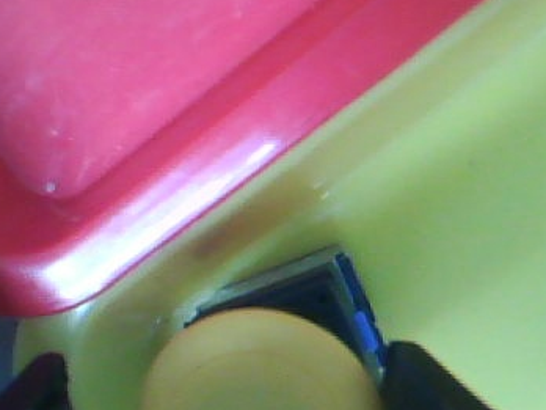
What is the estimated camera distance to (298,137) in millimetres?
157

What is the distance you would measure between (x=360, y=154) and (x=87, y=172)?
0.07 metres

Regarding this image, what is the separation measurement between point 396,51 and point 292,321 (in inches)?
2.51

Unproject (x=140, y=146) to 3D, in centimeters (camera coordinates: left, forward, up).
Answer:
(3.3, 19.0, 1.4)

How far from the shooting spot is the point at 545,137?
7.15 inches

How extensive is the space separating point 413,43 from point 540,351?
0.08 meters

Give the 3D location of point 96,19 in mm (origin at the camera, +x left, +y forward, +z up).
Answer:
(44, 189, 46)

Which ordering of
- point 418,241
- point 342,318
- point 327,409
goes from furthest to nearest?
point 418,241, point 342,318, point 327,409

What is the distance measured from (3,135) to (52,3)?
35mm

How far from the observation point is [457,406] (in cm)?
9.4

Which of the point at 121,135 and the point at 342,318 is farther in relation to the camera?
the point at 121,135

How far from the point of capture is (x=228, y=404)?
11.5cm

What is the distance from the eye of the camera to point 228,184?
0.16m

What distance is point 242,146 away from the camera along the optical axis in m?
0.16

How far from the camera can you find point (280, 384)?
0.374 feet

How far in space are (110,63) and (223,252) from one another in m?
0.06

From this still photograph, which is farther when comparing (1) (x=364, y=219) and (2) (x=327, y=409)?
(1) (x=364, y=219)

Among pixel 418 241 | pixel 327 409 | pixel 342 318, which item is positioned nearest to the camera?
pixel 327 409

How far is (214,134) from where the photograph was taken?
0.16 meters

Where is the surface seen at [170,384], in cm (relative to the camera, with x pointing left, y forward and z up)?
(1.6, 11.7, -2.7)

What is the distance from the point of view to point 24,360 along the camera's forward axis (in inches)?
6.64

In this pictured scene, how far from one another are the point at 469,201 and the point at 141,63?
8.5 centimetres
